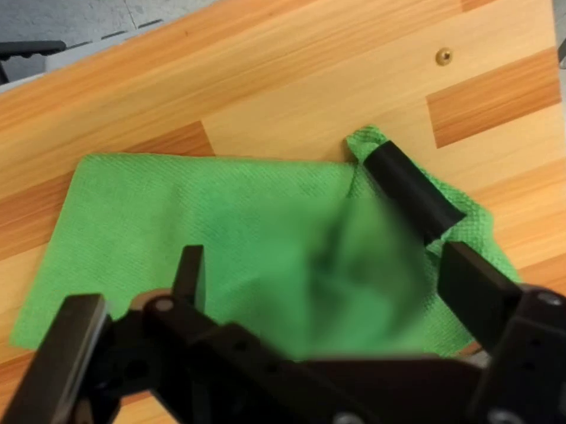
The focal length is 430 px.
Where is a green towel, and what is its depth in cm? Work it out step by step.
Pixel: (323, 272)
Opposite edges: (46, 250), (492, 238)
Apparent size = sqrt((492 - 46)**2 + (250 - 238)**2) = 446 px
Physical size ~ 22.4 cm
Distance from the camera = focal length * physical size / apparent size = 430 * 22.4 / 446 = 21.6 cm
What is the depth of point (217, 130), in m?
0.22
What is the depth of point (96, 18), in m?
0.72
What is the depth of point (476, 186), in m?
0.24
